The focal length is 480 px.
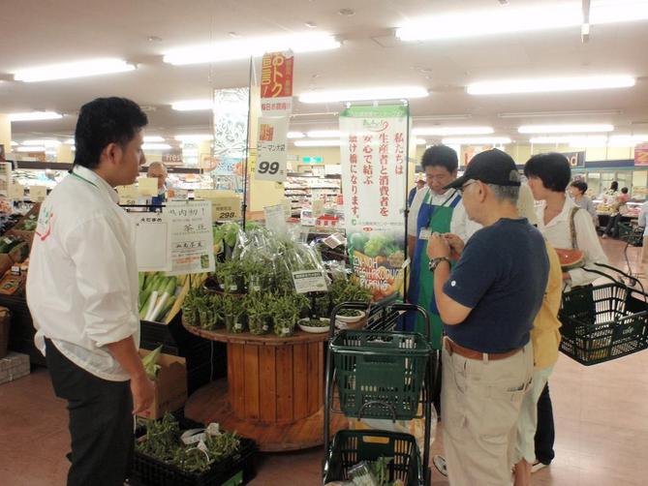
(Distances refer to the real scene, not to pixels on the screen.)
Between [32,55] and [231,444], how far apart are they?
303 inches

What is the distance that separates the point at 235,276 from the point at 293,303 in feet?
1.56

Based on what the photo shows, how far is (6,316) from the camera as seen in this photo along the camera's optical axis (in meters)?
4.16

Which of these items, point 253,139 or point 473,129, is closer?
point 253,139

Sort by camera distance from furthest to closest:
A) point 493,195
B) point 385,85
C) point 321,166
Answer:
point 321,166, point 385,85, point 493,195

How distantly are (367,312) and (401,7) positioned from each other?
405cm

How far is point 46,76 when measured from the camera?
29.3ft

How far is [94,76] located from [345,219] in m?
7.77

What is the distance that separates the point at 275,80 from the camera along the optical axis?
164 inches

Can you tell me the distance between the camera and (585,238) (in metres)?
2.67

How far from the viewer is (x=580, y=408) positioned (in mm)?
3754

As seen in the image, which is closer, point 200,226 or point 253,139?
point 200,226

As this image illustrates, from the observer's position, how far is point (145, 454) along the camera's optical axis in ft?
8.45

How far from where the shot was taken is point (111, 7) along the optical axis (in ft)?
18.3

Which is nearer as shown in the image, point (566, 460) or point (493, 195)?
point (493, 195)

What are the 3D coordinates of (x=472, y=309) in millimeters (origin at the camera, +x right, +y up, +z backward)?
(539, -241, -1760)

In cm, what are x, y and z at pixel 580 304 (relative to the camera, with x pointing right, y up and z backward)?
(144, -34, -271)

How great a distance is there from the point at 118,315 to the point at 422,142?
19.9m

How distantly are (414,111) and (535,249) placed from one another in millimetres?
11776

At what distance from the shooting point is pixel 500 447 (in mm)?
1897

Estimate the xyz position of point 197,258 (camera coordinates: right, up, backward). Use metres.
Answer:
(-0.82, -0.10, -3.12)

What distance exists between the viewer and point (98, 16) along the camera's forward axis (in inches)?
232

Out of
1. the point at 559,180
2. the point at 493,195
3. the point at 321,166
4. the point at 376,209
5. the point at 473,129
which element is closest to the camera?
the point at 493,195
